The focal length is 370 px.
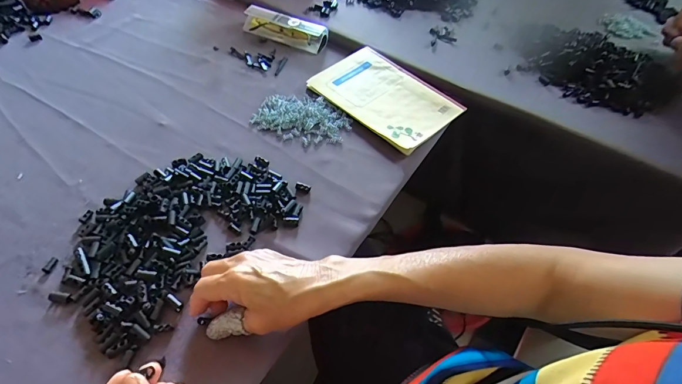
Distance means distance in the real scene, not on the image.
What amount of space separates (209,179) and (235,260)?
0.534 feet

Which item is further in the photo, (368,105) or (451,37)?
(451,37)

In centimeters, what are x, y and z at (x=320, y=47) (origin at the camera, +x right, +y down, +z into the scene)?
(-3.6, -25.9, 66.7)

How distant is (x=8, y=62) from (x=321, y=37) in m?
0.51

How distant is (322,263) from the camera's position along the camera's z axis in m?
0.33

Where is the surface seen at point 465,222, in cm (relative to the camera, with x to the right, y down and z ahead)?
(28.5, 6.9, 84.6)

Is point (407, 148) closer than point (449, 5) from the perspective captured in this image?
Yes

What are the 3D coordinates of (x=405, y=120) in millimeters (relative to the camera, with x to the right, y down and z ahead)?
(94, -104, 542)

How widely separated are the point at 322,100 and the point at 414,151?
0.538ft

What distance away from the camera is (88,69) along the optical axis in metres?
0.59

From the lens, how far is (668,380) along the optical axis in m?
0.20

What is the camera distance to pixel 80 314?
1.149ft

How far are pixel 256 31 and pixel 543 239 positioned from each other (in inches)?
27.45

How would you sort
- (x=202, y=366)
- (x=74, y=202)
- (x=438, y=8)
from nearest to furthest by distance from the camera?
(x=202, y=366) → (x=74, y=202) → (x=438, y=8)

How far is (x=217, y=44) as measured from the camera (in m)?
0.67

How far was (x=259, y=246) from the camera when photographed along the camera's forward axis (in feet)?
1.33

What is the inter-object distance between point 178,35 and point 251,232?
469 mm

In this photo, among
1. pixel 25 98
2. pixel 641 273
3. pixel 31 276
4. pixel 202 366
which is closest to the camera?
pixel 641 273

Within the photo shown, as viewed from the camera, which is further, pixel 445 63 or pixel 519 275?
pixel 445 63

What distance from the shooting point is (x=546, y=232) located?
0.75 m

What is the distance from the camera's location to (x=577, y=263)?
0.33 metres

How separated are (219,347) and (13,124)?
0.45 metres

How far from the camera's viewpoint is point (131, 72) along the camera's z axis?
59.8 cm
